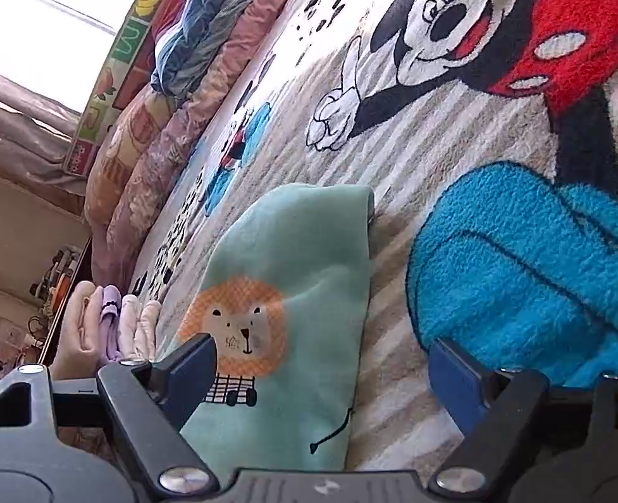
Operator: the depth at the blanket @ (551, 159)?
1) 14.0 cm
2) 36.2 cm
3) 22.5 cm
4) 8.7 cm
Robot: 1
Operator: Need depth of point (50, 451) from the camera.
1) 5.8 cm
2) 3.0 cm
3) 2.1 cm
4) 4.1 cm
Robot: 1
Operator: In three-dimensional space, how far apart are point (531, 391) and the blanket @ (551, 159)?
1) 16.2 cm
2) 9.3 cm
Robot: 2
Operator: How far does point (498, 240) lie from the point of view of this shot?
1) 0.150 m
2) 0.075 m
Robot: 1
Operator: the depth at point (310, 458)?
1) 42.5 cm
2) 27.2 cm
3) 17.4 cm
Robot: 3
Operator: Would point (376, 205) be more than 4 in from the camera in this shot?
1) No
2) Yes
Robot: 2
